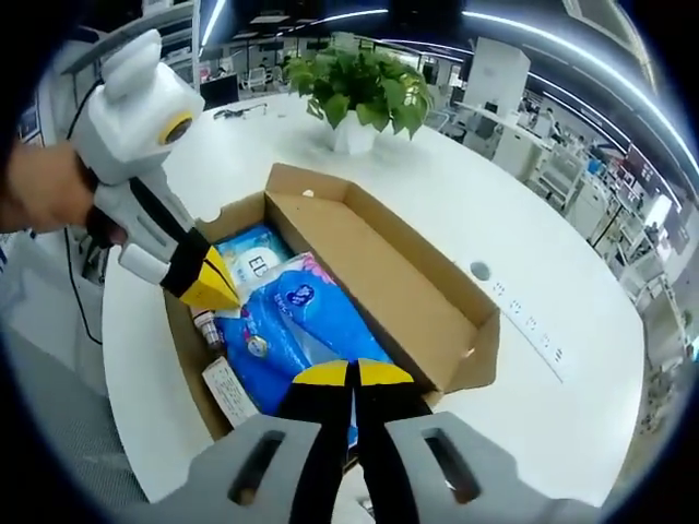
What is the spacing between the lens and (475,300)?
0.838ft

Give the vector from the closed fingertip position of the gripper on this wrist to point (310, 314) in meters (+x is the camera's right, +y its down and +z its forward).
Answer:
(-0.037, -0.019, 0.015)

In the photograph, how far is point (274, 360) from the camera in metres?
0.134

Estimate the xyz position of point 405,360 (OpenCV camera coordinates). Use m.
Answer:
(0.042, 0.078, 0.159)

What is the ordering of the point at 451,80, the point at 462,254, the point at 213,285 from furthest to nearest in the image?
the point at 451,80 → the point at 462,254 → the point at 213,285

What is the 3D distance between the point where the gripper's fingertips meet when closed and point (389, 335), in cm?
4.3

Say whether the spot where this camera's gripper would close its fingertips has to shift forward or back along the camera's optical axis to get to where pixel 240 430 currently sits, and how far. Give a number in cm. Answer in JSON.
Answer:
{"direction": "back", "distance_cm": 8.0}

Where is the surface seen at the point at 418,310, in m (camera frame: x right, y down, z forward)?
(0.068, 0.052, 0.219)

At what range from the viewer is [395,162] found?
567mm

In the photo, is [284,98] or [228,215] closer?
[228,215]

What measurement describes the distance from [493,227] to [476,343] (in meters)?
0.322

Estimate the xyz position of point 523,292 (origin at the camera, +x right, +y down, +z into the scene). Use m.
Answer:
(0.302, 0.059, 0.317)

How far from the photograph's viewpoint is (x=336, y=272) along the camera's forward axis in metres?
0.203

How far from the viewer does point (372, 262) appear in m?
0.258

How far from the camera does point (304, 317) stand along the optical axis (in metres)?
0.141

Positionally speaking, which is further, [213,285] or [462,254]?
[462,254]

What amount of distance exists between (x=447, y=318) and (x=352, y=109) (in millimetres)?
456

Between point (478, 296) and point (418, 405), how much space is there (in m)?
0.234

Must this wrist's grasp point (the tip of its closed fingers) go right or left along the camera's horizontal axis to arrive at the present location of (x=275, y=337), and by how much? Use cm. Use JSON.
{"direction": "left", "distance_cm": 6.0}

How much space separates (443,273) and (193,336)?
30.6 centimetres

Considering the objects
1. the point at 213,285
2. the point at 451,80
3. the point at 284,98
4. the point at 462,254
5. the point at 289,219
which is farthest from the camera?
the point at 451,80

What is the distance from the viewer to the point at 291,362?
0.430ft

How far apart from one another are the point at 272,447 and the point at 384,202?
429mm

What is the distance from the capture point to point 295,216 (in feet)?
0.836

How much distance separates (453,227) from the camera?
1.330ft

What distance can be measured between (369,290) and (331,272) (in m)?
0.038

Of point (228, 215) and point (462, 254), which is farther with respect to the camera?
point (462, 254)
